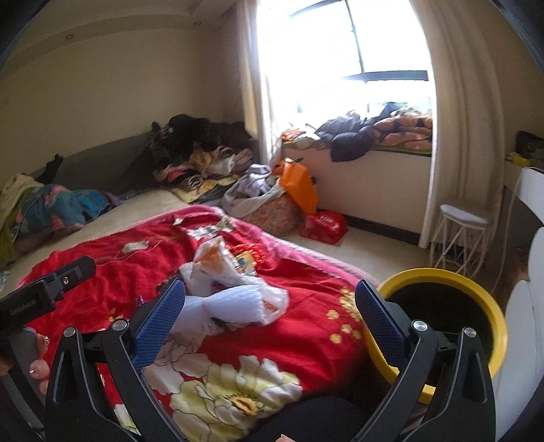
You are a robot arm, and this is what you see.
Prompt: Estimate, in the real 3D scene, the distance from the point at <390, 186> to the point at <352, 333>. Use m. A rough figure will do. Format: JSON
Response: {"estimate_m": 1.3}

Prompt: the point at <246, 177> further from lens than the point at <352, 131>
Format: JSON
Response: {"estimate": true}

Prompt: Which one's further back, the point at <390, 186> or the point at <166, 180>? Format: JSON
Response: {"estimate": "point at <166, 180>"}

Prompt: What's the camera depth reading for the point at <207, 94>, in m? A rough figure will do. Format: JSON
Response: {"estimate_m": 2.3}

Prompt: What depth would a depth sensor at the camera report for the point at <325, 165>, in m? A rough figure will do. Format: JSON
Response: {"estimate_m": 1.7}

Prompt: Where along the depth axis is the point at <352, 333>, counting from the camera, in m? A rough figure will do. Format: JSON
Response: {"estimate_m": 0.3}

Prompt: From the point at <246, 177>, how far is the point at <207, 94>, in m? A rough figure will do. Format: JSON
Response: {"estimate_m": 1.7}

